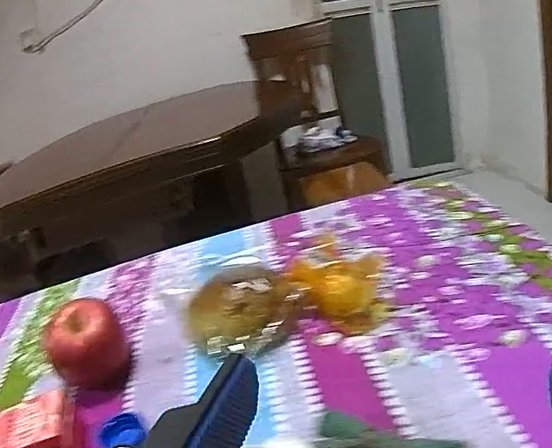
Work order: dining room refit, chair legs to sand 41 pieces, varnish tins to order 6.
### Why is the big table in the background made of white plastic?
It isn't white plastic; the big table in the background is dark brown and looks like wood.

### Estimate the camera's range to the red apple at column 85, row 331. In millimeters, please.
The red apple at column 85, row 331 is at a depth of 375 mm.

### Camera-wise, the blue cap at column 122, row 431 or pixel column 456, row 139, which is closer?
From the camera's viewpoint, the closer of the blue cap at column 122, row 431 and pixel column 456, row 139 is the blue cap at column 122, row 431.

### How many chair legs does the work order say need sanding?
The work order lists 41 chair legs to sand.

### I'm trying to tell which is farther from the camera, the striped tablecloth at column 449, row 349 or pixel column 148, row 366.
Of the two, the striped tablecloth at column 449, row 349 and pixel column 148, row 366, the farther is pixel column 148, row 366.

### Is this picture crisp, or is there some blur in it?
It is noticeably blurry, especially around the items and pattern on the cloth in the foreground.

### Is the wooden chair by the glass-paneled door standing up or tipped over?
Standing upright

